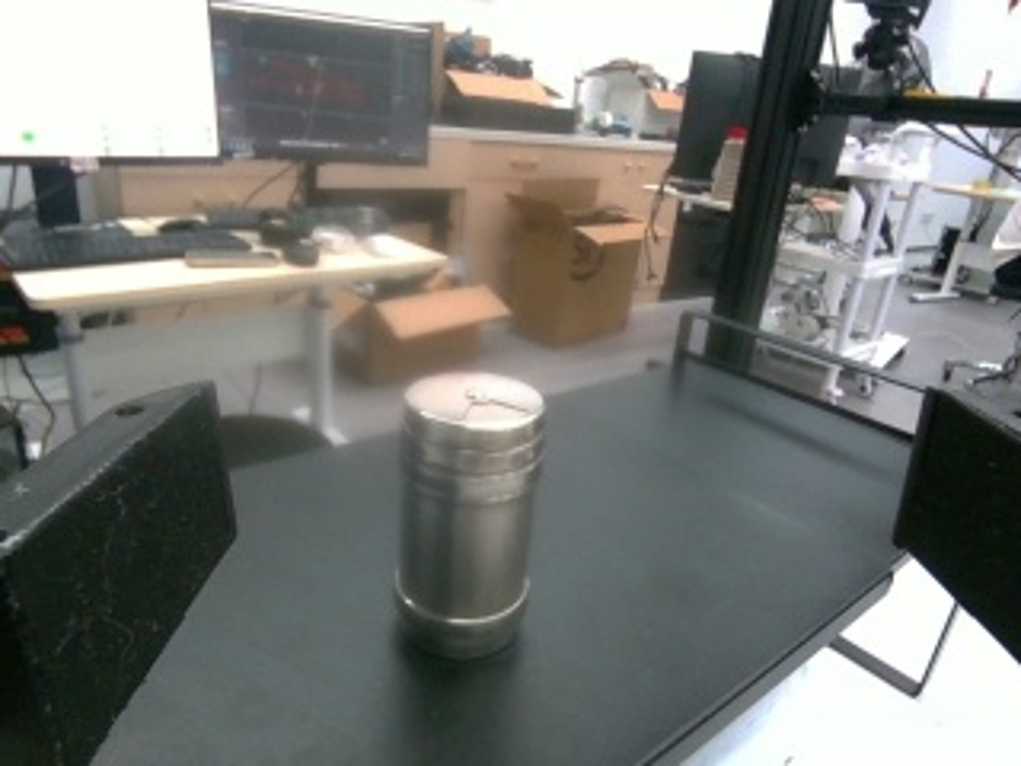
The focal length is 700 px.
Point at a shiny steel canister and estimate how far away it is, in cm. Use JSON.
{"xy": [473, 410], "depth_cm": 18.8}
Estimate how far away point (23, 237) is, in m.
1.29
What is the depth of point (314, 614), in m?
0.22
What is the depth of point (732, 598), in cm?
24.7
